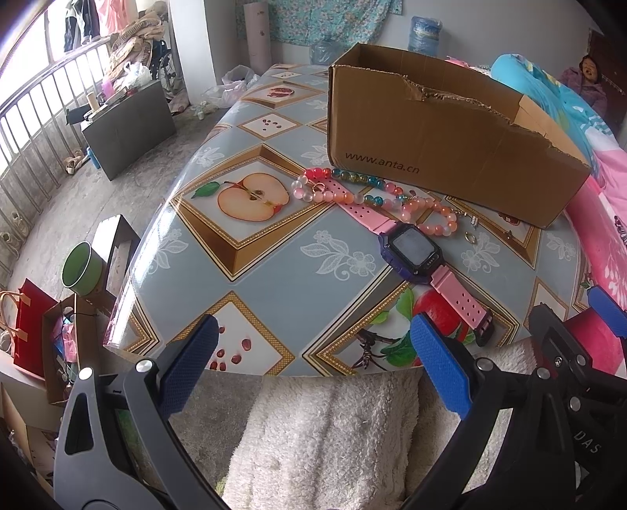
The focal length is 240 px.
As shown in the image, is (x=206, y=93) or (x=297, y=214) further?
(x=206, y=93)

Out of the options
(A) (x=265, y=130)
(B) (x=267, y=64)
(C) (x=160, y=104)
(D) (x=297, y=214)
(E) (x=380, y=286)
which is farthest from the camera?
(B) (x=267, y=64)

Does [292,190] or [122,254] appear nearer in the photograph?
[292,190]

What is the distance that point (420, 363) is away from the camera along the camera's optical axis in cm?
14.5

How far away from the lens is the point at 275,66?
0.552 m

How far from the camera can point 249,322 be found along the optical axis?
0.521ft

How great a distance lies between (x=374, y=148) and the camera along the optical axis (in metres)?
0.214

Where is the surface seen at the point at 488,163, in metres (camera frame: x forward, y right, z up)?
(0.184, 0.173, 0.086)

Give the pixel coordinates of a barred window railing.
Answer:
(42, 117)

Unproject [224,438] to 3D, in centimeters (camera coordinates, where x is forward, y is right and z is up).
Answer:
(44.6, -23.4, -48.4)

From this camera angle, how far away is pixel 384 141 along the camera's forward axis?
20.3 cm

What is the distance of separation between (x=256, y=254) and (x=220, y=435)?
0.579m

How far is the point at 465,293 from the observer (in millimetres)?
162

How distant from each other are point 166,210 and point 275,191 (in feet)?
0.391

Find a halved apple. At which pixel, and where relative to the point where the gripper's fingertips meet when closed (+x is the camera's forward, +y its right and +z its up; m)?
(250, 195), offset (0.095, -0.063, 0.087)

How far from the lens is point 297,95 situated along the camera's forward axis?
0.377 meters

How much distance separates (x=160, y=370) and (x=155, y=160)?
1.463m

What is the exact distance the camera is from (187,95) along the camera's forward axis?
4.877ft

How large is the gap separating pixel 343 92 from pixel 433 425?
0.290 m
